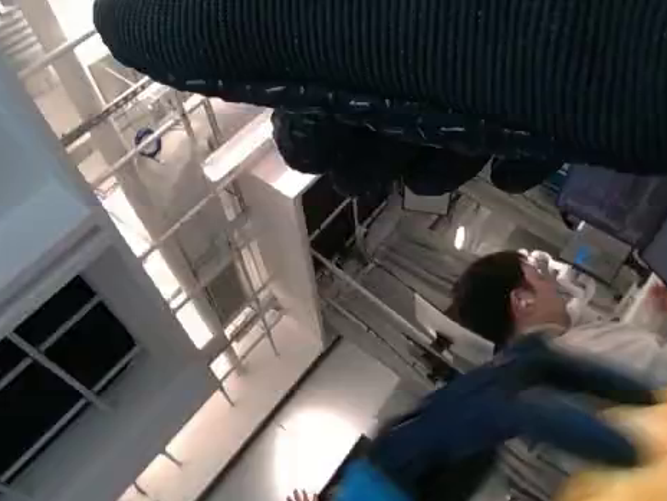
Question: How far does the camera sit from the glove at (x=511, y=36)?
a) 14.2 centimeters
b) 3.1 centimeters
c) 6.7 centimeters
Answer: c

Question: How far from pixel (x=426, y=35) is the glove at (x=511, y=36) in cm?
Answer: 1.0 centimeters.

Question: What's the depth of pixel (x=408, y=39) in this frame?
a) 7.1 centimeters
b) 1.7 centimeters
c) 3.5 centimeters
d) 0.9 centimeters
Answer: a

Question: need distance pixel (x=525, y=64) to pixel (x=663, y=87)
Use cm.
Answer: 1.5 centimeters.

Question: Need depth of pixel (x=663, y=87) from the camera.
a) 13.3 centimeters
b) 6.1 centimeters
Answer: b

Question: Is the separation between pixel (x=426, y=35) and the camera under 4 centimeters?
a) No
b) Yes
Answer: a

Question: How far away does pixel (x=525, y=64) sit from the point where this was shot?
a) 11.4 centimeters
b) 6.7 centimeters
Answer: b

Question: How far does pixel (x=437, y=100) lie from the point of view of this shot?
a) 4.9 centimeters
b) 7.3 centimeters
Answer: b

